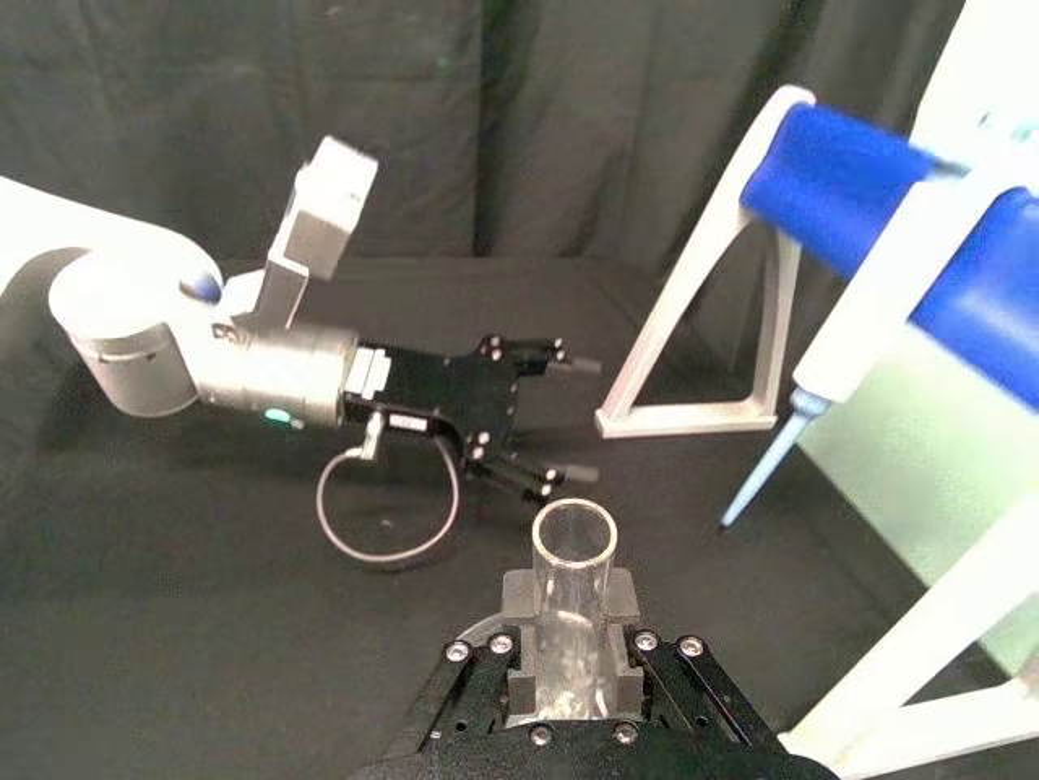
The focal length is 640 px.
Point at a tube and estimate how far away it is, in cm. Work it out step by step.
Location: (582, 665)
Endpoints: (536, 609), (606, 609)
Span in the image = 606 - 536 = 70 px
Real span ≈ 1.5 cm
Depth = focal length * real span / span in the image = 640 * 1.5 / 70 = 13.7 cm
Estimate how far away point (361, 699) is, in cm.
33.7
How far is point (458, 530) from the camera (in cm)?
44.0
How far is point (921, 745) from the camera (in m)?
0.339
